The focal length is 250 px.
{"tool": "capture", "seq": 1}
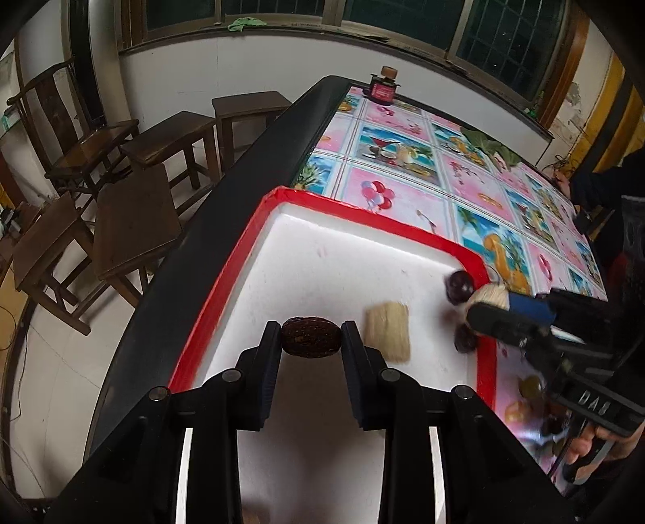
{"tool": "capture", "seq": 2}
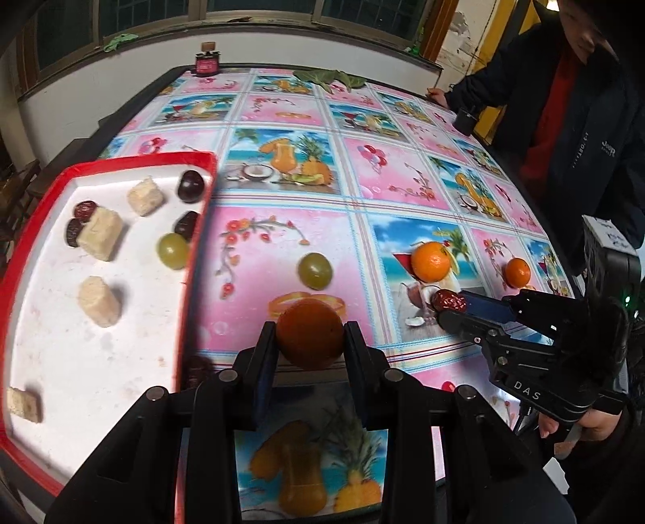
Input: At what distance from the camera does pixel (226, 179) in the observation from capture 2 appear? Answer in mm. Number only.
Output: 229
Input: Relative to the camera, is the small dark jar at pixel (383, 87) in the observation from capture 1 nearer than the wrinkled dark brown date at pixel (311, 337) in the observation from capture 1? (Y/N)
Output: N
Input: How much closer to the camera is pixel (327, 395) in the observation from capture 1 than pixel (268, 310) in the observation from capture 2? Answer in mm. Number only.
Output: 23
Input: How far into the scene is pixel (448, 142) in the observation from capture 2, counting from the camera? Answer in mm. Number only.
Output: 416
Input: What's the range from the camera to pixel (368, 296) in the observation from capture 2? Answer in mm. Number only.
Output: 186
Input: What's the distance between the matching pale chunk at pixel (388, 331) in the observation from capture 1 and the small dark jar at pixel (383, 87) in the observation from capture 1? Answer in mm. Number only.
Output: 507
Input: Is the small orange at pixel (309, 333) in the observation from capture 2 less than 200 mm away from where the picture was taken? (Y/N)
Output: Y
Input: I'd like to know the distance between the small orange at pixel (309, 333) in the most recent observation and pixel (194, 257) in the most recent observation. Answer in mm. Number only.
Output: 94
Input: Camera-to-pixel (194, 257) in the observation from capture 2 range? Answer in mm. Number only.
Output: 149
